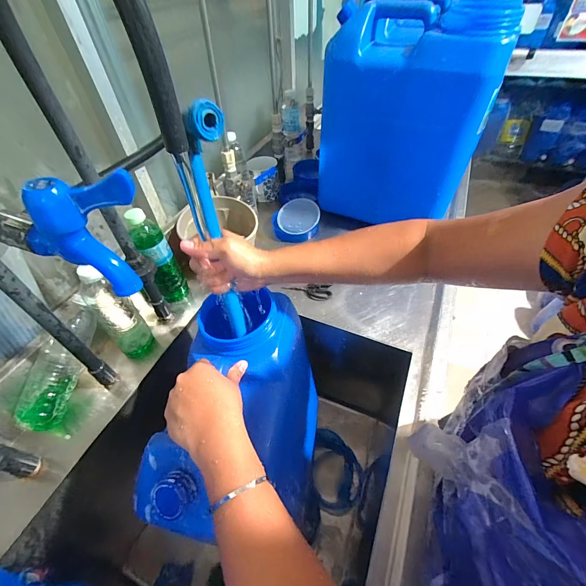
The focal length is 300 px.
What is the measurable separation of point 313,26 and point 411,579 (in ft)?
4.786

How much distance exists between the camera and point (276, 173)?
82.8 cm

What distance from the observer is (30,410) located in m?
0.463

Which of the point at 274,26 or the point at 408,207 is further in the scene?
the point at 274,26

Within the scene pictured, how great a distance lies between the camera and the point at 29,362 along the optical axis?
0.465 m

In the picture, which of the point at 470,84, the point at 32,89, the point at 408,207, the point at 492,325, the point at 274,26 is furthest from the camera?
the point at 274,26

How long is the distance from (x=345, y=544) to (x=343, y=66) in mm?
962

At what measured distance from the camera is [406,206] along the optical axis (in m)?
0.779

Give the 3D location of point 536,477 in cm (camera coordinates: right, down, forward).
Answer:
(15.9, 12.0, 19.7)

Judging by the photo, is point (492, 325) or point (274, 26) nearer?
point (492, 325)

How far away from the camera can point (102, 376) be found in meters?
0.532

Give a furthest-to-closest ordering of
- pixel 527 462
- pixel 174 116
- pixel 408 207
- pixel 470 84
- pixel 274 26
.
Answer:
pixel 274 26
pixel 408 207
pixel 470 84
pixel 174 116
pixel 527 462

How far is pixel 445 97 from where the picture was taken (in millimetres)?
528

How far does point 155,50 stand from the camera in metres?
0.221

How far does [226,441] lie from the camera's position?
276 millimetres

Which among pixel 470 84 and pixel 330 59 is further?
pixel 330 59

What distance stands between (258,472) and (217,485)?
1.38 inches

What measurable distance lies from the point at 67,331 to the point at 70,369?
64 mm

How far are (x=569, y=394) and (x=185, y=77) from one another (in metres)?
1.266

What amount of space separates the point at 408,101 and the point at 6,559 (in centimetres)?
110.5

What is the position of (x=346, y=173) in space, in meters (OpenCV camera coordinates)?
(0.150, -0.334, 0.845)

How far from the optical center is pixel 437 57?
0.502 m

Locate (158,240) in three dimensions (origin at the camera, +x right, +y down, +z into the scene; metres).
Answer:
(-0.245, -0.095, 0.549)
